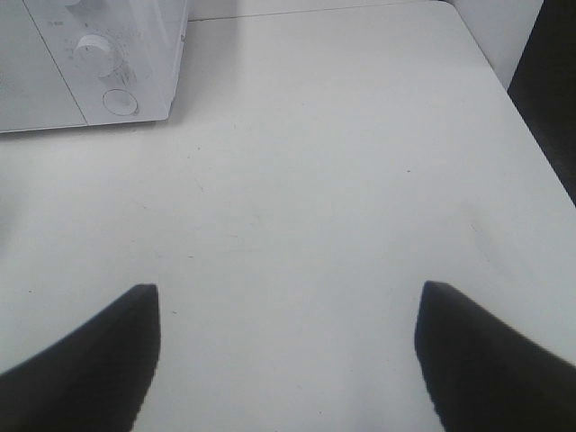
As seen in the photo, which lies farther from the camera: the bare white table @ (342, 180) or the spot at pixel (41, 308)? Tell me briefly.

Farther: the bare white table @ (342, 180)

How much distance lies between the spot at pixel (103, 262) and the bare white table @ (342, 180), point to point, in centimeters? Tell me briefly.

Just about 24.7 cm.

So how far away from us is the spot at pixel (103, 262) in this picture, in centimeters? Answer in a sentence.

It's 42.1 cm away.

